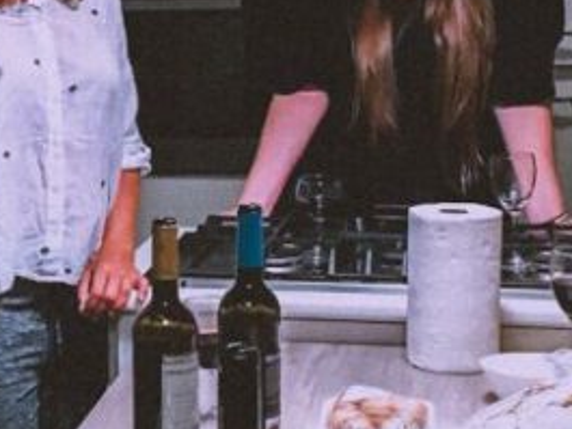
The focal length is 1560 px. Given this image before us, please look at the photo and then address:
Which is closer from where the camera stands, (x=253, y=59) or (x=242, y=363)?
(x=242, y=363)

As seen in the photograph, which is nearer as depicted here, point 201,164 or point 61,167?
point 61,167

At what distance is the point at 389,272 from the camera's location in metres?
2.42

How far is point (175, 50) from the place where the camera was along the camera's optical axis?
12.4ft

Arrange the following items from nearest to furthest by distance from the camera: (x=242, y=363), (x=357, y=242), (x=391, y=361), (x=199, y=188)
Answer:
(x=242, y=363)
(x=391, y=361)
(x=357, y=242)
(x=199, y=188)

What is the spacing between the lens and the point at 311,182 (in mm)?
2660

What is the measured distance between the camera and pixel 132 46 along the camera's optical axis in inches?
149

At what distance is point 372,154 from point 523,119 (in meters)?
0.30

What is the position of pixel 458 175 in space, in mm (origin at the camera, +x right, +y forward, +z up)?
(318, 2981, 73)

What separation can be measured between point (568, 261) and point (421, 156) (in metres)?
1.05

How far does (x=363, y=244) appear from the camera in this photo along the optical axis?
263cm

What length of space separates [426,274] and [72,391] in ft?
2.78

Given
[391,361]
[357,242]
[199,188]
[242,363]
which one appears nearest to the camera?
[242,363]

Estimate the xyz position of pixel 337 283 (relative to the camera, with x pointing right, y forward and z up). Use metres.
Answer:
(0.08, 2.35, -0.10)

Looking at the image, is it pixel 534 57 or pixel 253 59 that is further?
pixel 253 59

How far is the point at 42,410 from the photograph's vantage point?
270 centimetres

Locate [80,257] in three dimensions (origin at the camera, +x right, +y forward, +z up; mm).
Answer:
(-355, 2705, -76)

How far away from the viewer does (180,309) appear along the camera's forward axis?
1563mm

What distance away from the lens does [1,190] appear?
2.68 metres

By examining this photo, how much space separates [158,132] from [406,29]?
0.97 m

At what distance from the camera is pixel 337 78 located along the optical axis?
309 centimetres

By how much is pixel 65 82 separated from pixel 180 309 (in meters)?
1.25

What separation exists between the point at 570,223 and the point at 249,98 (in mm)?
1177
